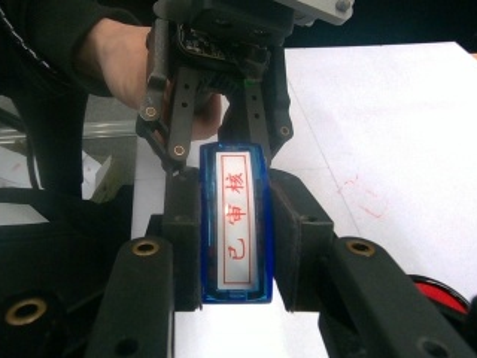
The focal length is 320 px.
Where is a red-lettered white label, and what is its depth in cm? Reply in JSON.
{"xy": [237, 278], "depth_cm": 9.1}
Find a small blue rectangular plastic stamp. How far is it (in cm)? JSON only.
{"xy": [233, 170], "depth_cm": 10.3}
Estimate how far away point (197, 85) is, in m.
0.166
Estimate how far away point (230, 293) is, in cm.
9.0
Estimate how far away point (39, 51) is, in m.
0.264
